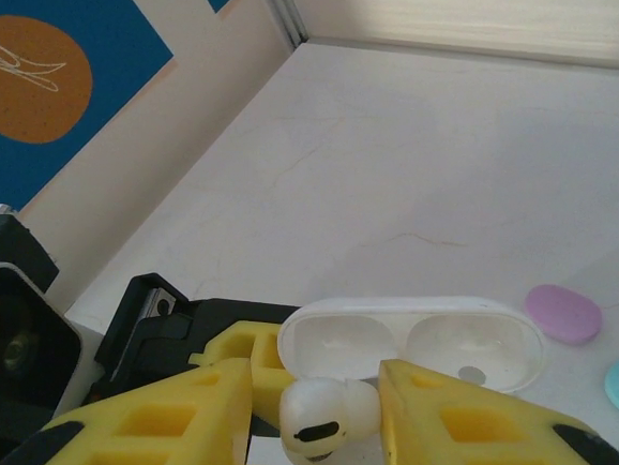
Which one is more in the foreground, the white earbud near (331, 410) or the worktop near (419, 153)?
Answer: the white earbud
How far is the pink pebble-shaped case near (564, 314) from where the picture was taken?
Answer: 357 mm
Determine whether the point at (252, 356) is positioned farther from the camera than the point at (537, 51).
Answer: no
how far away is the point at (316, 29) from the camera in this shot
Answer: 806 mm
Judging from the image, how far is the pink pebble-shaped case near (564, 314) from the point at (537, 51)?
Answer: 387 mm
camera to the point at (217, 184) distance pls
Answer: 666 mm
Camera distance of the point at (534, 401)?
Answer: 353 mm
